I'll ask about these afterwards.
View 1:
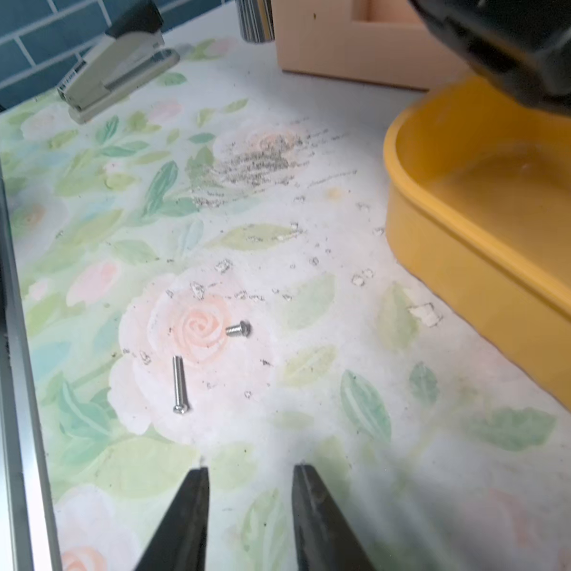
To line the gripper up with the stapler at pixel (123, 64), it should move 146 millimetres left and 147 millimetres up.
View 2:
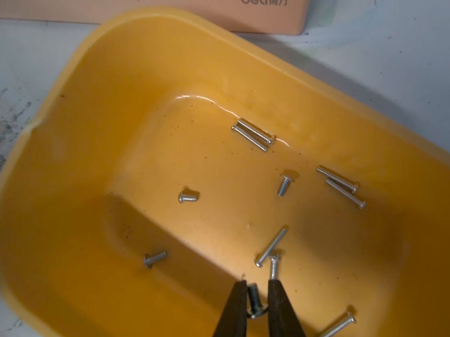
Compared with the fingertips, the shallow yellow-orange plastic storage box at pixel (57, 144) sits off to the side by 113 millimetres left.
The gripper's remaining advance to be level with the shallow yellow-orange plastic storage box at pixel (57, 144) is 46 millimetres.
